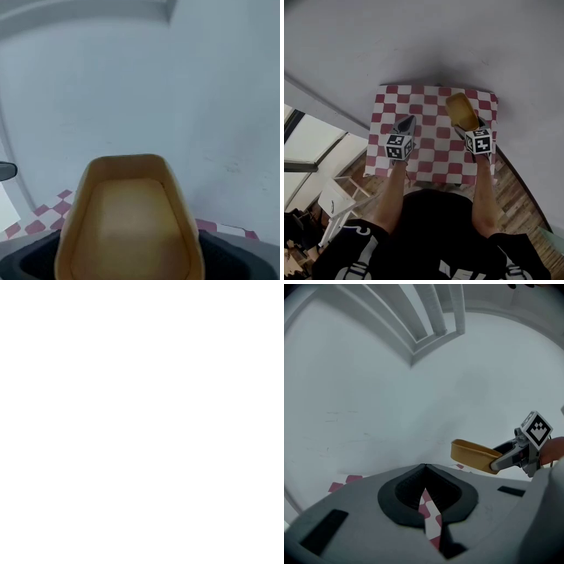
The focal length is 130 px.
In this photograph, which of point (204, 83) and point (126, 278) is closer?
point (126, 278)

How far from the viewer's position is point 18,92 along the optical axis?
49.4cm

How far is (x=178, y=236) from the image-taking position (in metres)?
0.103

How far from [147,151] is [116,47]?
57.6 cm

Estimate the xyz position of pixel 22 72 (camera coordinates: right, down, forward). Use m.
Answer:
(-0.548, -0.350, 0.487)

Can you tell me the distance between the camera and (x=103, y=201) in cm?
13.6

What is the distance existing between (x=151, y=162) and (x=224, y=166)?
1.408 ft

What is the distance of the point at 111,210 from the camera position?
12.8 centimetres

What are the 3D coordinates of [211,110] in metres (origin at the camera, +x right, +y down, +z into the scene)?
(0.282, -0.123, 0.502)

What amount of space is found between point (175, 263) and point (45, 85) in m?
0.757

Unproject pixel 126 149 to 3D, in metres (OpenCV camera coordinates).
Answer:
(-0.074, 0.049, 0.720)

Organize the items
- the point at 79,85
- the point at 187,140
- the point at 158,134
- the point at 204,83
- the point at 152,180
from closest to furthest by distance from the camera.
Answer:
1. the point at 152,180
2. the point at 204,83
3. the point at 79,85
4. the point at 187,140
5. the point at 158,134

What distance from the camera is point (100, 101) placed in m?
0.636

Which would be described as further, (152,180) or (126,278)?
(152,180)

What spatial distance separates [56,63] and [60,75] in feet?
0.219

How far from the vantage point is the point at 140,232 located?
110 mm

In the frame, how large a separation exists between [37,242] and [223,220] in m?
0.625

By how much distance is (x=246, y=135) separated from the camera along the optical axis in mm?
366

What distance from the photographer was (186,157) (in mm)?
684

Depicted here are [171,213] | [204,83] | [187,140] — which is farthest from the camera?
[187,140]

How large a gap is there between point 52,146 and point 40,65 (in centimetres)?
40.4

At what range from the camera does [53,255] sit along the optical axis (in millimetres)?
59

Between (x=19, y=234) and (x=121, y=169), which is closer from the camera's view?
(x=121, y=169)
